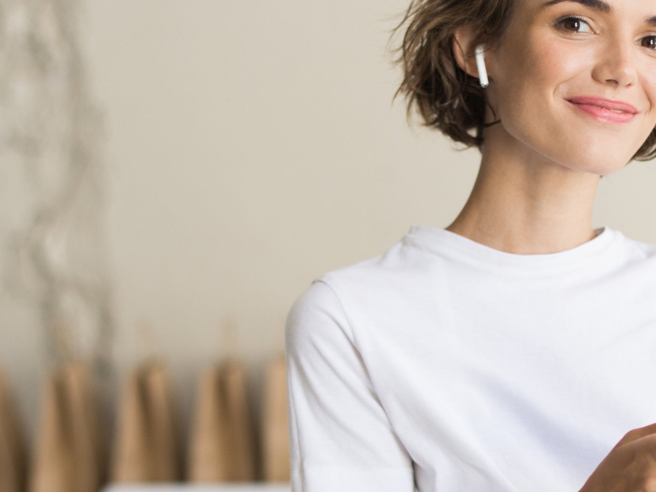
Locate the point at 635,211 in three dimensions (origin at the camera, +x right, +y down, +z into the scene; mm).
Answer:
(542, -62, 2380)

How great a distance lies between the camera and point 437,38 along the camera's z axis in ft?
3.63

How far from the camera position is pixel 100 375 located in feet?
9.33

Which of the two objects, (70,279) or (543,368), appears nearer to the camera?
(543,368)

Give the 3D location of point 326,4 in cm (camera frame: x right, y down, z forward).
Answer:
(0, -45, 262)

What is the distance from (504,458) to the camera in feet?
3.24

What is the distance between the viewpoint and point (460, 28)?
1.10m

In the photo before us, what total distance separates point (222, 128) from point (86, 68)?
33cm

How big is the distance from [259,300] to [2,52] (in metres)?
0.78

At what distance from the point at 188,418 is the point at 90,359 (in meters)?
0.25

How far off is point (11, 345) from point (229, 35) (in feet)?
2.69

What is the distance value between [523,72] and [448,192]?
1497mm

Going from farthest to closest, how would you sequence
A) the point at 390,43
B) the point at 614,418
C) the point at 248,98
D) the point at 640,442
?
the point at 248,98
the point at 390,43
the point at 614,418
the point at 640,442

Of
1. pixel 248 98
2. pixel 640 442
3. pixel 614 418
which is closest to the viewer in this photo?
pixel 640 442

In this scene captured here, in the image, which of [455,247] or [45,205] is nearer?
[455,247]

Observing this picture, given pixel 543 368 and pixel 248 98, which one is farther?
pixel 248 98

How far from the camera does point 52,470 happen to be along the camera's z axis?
265cm

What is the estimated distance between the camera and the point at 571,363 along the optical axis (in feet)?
3.27

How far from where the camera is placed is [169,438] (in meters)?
2.65

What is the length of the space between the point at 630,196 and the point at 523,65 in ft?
4.60

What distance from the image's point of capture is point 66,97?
2.87 m

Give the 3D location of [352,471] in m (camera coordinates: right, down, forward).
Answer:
(0.02, 0.16, 0.97)

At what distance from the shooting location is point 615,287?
104 centimetres
